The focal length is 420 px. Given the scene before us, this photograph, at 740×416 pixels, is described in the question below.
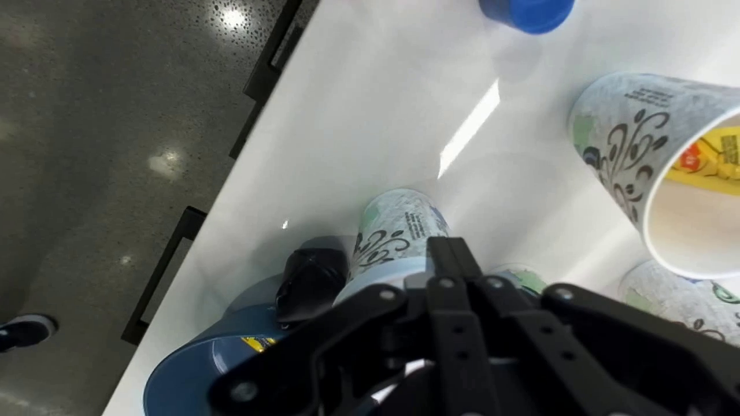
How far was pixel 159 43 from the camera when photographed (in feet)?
3.29

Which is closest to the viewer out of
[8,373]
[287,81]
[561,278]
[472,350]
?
[472,350]

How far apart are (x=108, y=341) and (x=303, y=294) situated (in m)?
1.52

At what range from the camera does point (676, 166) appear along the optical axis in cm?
24.4

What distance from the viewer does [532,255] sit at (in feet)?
1.08

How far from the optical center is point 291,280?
0.28 metres

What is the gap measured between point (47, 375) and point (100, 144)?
988 mm

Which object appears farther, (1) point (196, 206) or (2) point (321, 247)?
(1) point (196, 206)

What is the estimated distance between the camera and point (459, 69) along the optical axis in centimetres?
25.8

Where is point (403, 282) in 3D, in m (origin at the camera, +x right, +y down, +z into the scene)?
(0.012, 0.030, 0.177)

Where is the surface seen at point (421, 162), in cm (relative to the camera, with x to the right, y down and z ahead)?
(3.3, -3.3, 28.8)

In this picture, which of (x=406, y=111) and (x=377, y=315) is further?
(x=406, y=111)

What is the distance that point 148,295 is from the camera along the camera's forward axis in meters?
0.48

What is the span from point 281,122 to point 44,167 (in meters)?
1.21

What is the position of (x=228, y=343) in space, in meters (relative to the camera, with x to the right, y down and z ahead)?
(-0.123, 0.113, 0.361)

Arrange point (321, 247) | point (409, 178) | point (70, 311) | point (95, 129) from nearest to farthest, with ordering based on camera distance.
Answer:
1. point (409, 178)
2. point (321, 247)
3. point (95, 129)
4. point (70, 311)

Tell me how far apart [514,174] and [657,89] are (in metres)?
0.10

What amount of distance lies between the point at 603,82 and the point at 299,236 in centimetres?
22.3

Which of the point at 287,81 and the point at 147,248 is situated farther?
the point at 147,248

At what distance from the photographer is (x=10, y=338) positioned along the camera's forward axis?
129.2cm

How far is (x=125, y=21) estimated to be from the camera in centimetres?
98.1

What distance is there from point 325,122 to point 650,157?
0.18 meters

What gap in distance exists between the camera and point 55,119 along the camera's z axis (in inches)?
42.74
